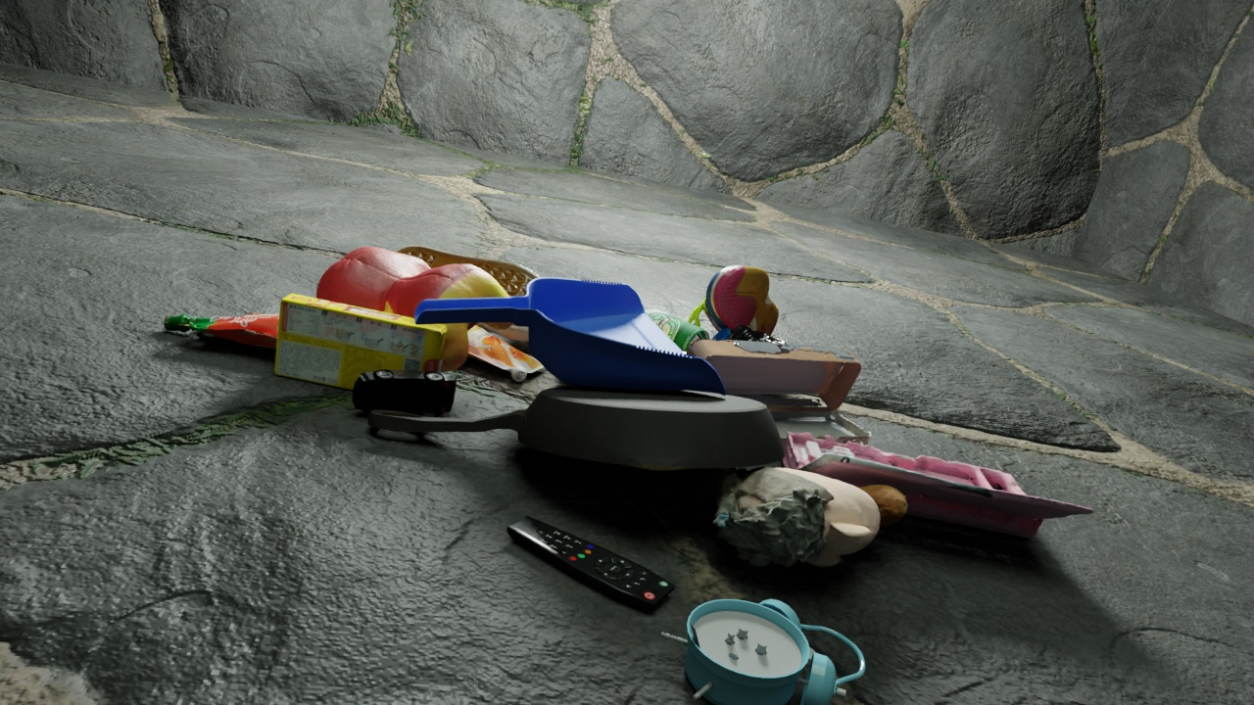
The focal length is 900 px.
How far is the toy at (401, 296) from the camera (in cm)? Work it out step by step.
Opposite edges: (323, 272), (467, 356)
Real span across the line of sight ≈ 17.4 cm
Apparent span = √((467 - 323)² + (356 - 272)²) = 167 px
Depth = focal length × real span / apparent span = 900 × 17.4 / 167 = 93.8 cm
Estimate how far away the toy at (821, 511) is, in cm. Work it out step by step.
Opposite edges: (716, 506), (904, 515)
Real span across the line of sight ≈ 14.6 cm
Apparent span = √((904 - 716)² + (515 - 506)²) = 188 px
Depth = focal length × real span / apparent span = 900 × 14.6 / 188 = 69.9 cm
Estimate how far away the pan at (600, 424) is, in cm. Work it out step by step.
Opposite edges: (366, 416), (781, 437)
Real span across the line of sight ≈ 35.8 cm
Apparent span = √((781 - 366)² + (437 - 416)²) = 416 px
Depth = focal length × real span / apparent span = 900 × 35.8 / 416 = 77.5 cm
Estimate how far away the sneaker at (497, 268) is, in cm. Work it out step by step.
Opposite edges: (399, 250), (526, 343)
Real span across the line of sight ≈ 18.6 cm
Apparent span = √((526 - 399)² + (343 - 250)²) = 157 px
Depth = focal length × real span / apparent span = 900 × 18.6 / 157 = 106.6 cm
